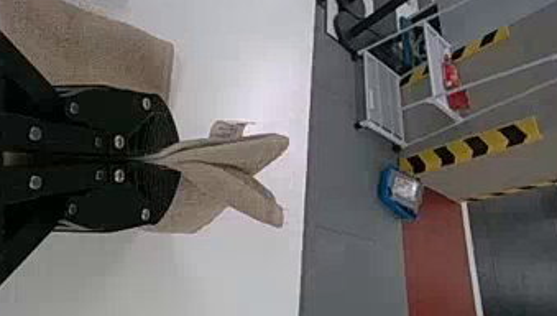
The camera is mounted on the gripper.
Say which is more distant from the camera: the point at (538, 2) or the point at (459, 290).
point at (459, 290)
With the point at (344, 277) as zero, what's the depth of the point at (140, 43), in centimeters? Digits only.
-130
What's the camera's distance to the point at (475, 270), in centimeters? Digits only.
262
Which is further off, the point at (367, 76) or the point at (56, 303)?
point at (367, 76)
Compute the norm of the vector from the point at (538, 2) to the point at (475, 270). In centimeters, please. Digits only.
188
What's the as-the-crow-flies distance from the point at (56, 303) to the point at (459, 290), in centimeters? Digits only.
264
